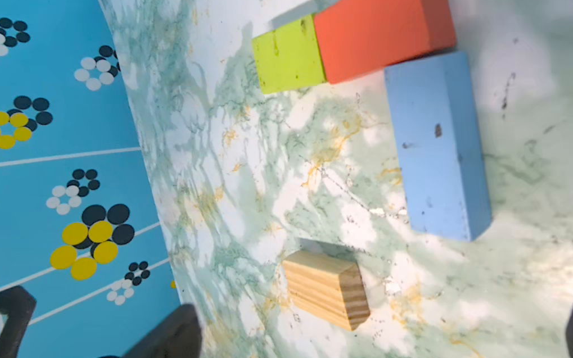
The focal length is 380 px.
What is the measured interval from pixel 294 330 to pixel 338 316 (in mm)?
94

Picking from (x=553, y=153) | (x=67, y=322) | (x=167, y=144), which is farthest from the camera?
(x=67, y=322)

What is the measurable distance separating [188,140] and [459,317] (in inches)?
11.90

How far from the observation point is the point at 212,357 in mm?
516

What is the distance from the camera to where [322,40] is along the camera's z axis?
6.04 inches

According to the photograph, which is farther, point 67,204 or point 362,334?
point 67,204

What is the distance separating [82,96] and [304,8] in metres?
0.532

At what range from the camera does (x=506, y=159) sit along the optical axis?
0.113 m

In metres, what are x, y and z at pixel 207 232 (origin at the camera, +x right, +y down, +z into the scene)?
(-0.070, 0.044, 0.409)

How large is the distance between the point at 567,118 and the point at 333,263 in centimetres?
14.2

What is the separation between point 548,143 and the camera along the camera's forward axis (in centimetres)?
10.0

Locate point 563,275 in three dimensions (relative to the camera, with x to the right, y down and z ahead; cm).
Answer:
(8.7, 2.9, 10.9)

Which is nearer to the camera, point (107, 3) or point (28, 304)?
point (28, 304)

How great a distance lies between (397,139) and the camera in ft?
0.437

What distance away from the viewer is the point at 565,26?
0.086m

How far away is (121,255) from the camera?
0.641 metres

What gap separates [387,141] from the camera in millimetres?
159

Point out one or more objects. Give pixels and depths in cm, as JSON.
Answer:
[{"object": "blue block", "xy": [438, 143], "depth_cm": 11.8}]
